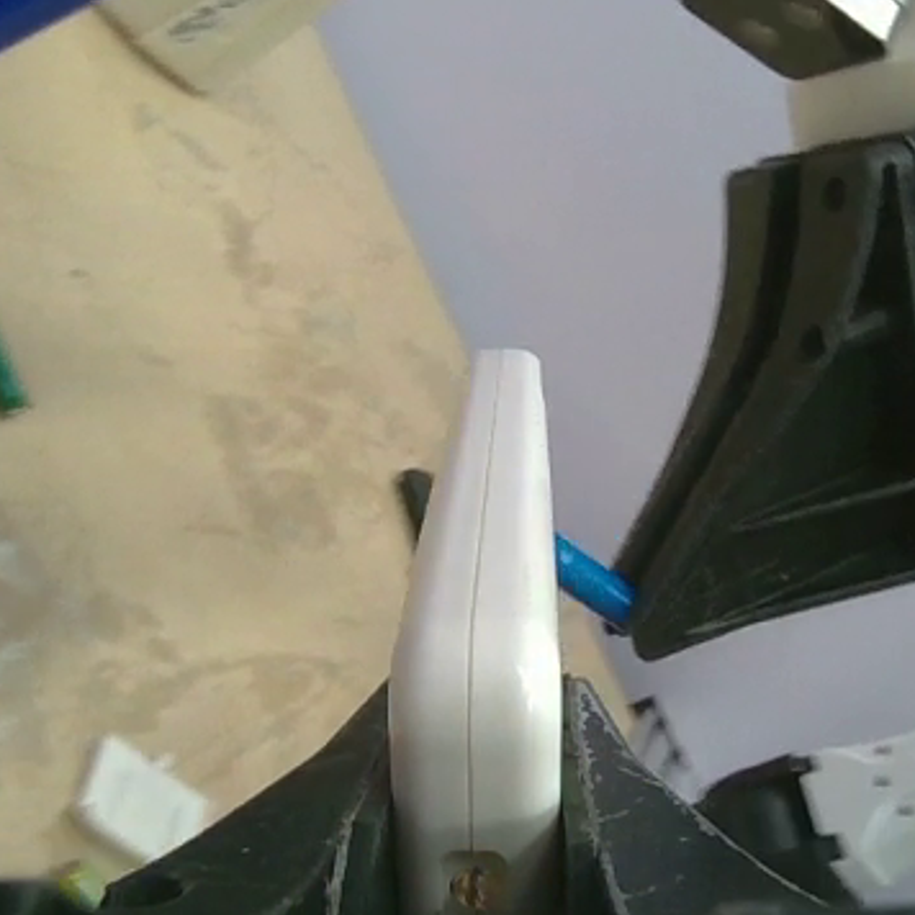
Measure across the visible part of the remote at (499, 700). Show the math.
Real span: about 1.6 cm
Endpoints: (389, 700), (559, 700)
Span in pixels = 559 - 389 = 170 px
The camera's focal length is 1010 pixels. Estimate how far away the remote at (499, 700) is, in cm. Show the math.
Depth = focal length * real span / span in pixels = 1010 * 1.6 / 170 = 9.5 cm
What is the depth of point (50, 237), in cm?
39.9
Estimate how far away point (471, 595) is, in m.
0.101
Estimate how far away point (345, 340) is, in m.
0.616
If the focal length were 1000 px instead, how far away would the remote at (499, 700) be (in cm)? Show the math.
Depth = focal length * real span / span in pixels = 1000 * 1.6 / 170 = 9.4 cm
